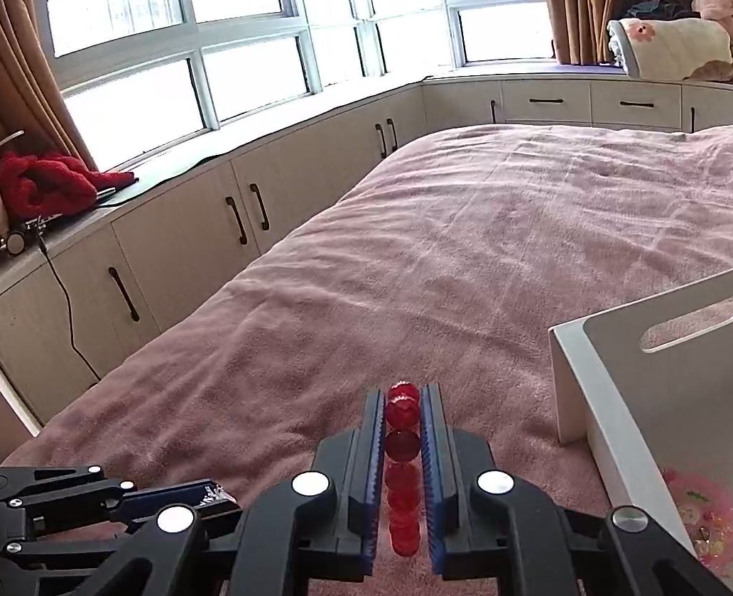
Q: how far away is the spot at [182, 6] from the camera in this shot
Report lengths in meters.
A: I'd say 1.330 meters.
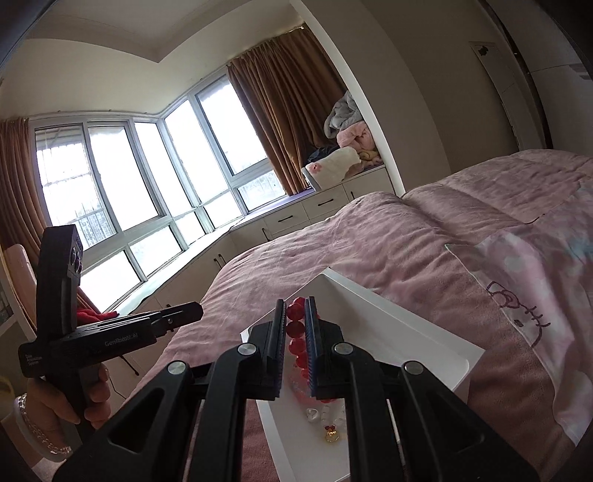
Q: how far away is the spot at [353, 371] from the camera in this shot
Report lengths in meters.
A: I'd say 0.067 meters.
